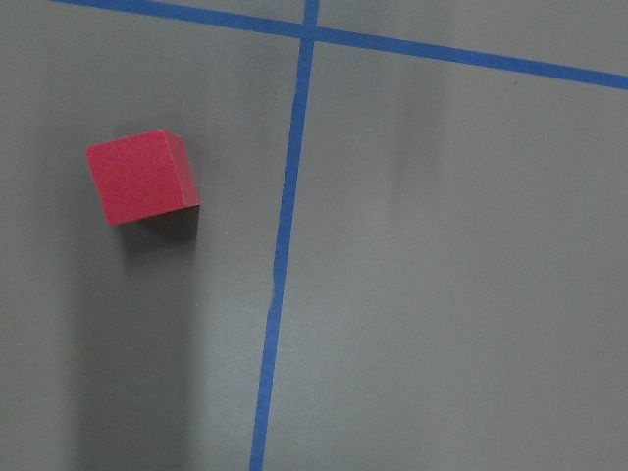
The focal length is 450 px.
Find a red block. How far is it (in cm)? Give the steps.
Position in the image: (140, 172)
Edge pixels: (97, 186), (188, 164)
Size in the image = sqrt((188 - 97)^2 + (186 - 164)^2) = 94 px
Real size ≈ 5.9 cm
Depth = focal length * real size / size in the image = 450 * 5.9 / 94 = 28.2 cm
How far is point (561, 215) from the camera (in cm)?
35.8
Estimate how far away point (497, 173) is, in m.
0.350
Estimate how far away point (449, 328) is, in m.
0.358
